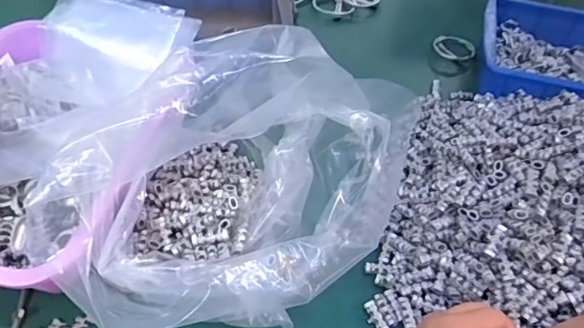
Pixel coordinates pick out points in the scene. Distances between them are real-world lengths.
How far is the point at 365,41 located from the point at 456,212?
1.148 ft

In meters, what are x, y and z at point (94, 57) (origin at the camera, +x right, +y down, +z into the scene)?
(-0.216, -0.117, 0.562)

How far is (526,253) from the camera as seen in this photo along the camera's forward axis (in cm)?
42.0

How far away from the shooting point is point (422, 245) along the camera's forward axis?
45.8 cm

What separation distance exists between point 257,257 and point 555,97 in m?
0.377

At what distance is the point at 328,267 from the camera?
0.406 m

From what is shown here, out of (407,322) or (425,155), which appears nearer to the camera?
(407,322)

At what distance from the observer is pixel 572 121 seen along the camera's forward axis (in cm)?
49.9

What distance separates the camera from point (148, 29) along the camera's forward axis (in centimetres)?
55.6

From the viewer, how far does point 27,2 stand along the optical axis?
0.755 m

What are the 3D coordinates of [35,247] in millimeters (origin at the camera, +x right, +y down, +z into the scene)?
(-218, 71, 440)

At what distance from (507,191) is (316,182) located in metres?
0.182

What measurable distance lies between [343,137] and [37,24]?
36.7 centimetres

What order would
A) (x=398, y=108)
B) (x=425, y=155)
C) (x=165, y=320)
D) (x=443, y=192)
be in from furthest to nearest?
(x=398, y=108), (x=425, y=155), (x=443, y=192), (x=165, y=320)

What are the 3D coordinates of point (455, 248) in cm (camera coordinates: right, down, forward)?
(14.9, 7.7, 45.0)

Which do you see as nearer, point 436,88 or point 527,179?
point 527,179

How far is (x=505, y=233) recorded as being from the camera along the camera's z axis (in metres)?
0.427

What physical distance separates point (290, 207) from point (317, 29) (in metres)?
0.375

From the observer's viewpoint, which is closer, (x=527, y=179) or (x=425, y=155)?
(x=527, y=179)

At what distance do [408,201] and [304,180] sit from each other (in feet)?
0.355

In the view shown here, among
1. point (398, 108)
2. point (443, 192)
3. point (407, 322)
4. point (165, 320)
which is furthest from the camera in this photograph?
point (398, 108)

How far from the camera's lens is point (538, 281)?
0.413 m

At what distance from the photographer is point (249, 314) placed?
40.5 cm
